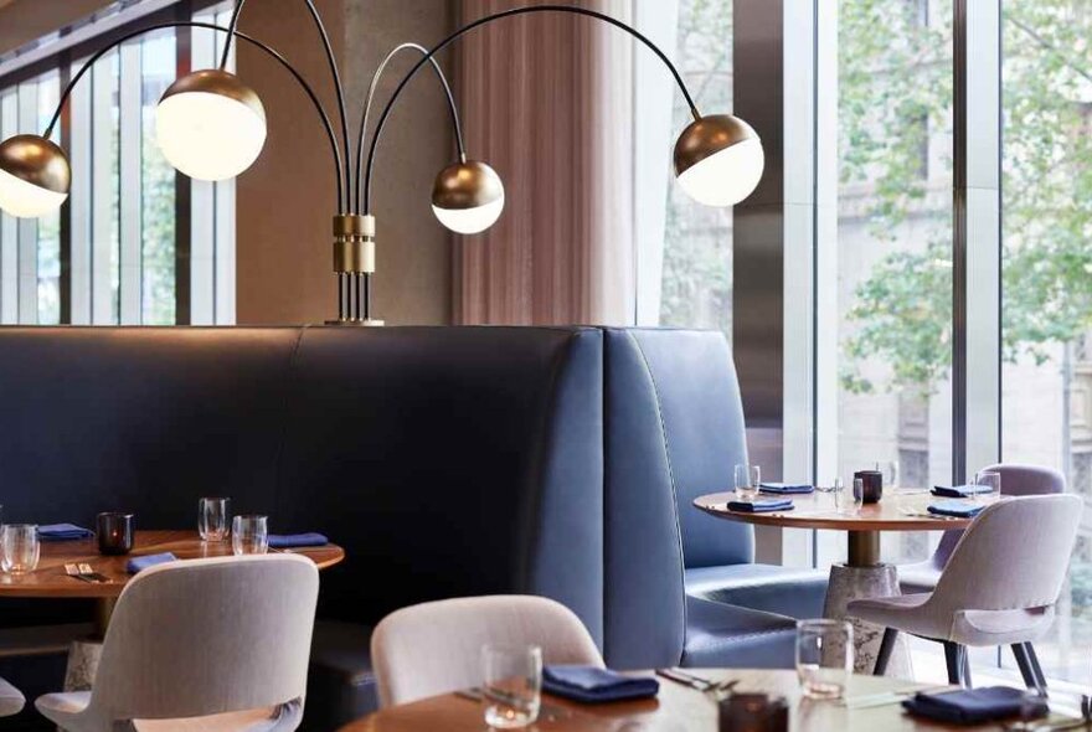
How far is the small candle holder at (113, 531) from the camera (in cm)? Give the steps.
Opposite edges: (115, 511), (115, 556)
True size ≈ 10.7 cm
Size in the image = 556 - 511 = 45 px
Focal length ≈ 1440 px
Depth = focal length × true size / size in the image = 1440 × 10.7 / 45 = 342.4 cm
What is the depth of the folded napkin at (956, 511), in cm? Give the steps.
Opposite edges: (927, 508), (982, 511)
True size ≈ 14.9 cm
Size in the image = √((982 - 927)² + (511 - 508)²) = 55 px
Depth = focal length × true size / size in the image = 1440 × 14.9 / 55 = 390.1 cm
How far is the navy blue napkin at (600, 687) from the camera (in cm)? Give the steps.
Opposite edges: (542, 680), (659, 691)
True size ≈ 15.7 cm
Size in the image = √((659 - 542)² + (691 - 680)²) = 118 px
Depth = focal length × true size / size in the image = 1440 × 15.7 / 118 = 191.6 cm
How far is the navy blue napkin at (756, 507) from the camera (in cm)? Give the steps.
Opposite edges: (727, 507), (793, 505)
True size ≈ 18.9 cm
Size in the image = √((793 - 727)² + (507 - 505)²) = 66 px
Depth = focal length × true size / size in the image = 1440 × 18.9 / 66 = 412.4 cm
